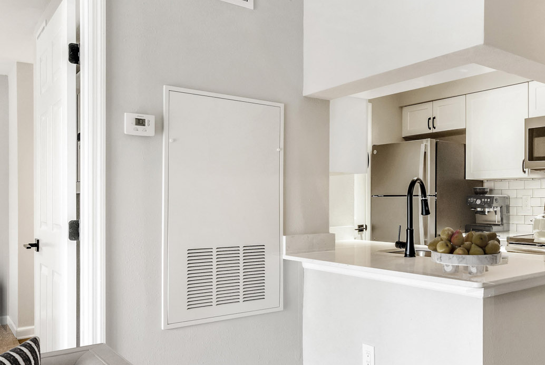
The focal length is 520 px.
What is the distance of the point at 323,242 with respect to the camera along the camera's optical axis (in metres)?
2.94

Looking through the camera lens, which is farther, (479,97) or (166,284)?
(479,97)

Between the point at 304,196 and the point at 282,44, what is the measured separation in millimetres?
832

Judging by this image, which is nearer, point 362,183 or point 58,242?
point 58,242

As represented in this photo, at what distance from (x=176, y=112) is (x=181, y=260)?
684 mm

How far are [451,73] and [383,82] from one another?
0.34 m

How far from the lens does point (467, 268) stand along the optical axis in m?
2.11

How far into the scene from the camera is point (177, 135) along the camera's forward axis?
8.23ft

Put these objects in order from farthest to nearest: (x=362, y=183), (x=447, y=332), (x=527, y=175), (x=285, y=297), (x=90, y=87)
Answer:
(x=362, y=183) > (x=527, y=175) > (x=285, y=297) > (x=90, y=87) > (x=447, y=332)

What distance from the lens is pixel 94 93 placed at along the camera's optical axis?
7.79 ft

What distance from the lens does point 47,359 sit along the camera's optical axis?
1764 millimetres

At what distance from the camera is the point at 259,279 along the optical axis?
2718mm

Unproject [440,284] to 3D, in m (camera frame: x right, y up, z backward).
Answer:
(0.66, -0.40, -1.94)

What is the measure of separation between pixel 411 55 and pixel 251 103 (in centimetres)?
88

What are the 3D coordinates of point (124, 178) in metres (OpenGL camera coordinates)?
(-0.63, 0.01, -2.40)

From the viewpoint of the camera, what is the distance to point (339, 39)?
104 inches

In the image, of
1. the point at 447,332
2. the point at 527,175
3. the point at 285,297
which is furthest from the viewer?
the point at 527,175

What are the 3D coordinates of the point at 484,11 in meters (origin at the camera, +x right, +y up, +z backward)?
(0.80, 0.64, -1.88)

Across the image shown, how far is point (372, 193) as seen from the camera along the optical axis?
4.78 meters

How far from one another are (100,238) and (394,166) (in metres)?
2.88

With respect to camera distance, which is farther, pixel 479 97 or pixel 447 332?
pixel 479 97

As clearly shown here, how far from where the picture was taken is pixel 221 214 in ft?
8.56

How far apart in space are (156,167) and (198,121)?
0.98 feet
